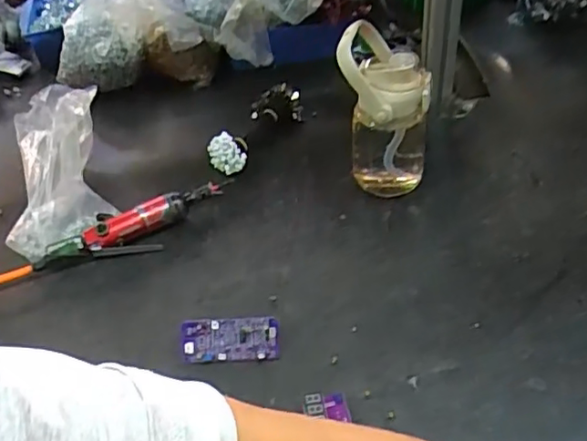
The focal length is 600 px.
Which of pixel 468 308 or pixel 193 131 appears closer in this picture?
pixel 468 308

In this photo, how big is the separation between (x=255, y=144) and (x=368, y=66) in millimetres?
268

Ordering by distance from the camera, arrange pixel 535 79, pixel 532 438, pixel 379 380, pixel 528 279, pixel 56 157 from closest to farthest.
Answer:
pixel 532 438 → pixel 379 380 → pixel 528 279 → pixel 56 157 → pixel 535 79

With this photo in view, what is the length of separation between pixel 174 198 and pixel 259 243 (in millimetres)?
135

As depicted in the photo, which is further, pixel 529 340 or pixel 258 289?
pixel 258 289

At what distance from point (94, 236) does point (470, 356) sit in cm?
49.5

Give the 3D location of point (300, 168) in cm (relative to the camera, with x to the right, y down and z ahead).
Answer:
(1.1, -8.3, 94.6)

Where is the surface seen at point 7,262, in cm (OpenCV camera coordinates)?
(-39.0, 5.8, 81.8)

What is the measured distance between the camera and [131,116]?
1.08 meters

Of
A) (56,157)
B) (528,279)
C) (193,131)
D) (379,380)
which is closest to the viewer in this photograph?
(379,380)

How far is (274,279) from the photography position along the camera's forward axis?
0.76 m

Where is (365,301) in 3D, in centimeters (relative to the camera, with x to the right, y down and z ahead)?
(8.7, 9.8, 72.6)

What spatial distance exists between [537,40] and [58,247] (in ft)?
3.02

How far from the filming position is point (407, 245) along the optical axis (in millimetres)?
782

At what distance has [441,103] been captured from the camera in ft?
3.14

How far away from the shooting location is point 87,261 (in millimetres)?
797

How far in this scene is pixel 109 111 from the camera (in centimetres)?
105.6

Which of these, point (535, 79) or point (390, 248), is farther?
point (535, 79)

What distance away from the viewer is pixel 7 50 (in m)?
1.12

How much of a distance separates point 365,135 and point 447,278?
256 millimetres

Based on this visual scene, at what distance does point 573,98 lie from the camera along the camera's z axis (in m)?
1.08

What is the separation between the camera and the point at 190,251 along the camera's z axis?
2.659 ft

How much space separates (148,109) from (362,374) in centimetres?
65.8
